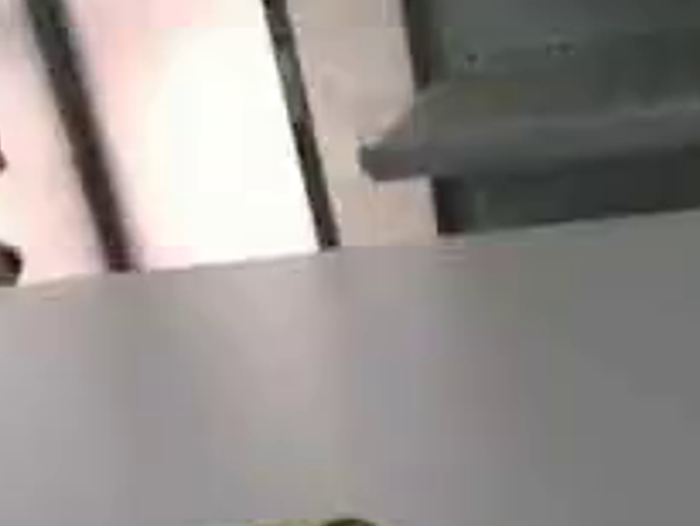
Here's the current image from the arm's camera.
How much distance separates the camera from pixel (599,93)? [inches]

roughly 47.4 inches

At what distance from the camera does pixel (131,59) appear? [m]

roughly 1.951 metres

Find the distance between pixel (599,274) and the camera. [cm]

roughly 53.0 centimetres

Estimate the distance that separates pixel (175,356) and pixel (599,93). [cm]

roughly 77.7 centimetres

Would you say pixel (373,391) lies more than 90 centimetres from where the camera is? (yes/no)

no

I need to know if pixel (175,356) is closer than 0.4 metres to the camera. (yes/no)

no

